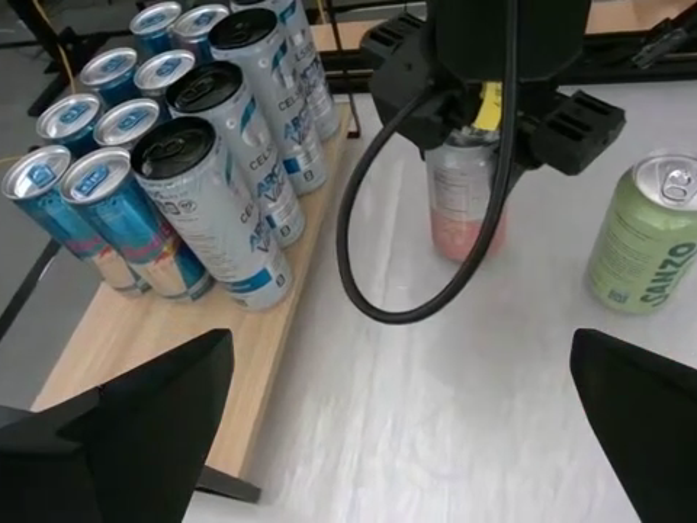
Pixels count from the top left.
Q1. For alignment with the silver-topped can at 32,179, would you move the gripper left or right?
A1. left

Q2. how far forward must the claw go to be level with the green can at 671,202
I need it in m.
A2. roughly 0.181 meters

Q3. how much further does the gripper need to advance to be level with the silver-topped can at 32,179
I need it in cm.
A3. roughly 22.7 centimeters

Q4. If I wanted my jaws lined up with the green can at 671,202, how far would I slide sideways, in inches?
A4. right by 7.1 inches

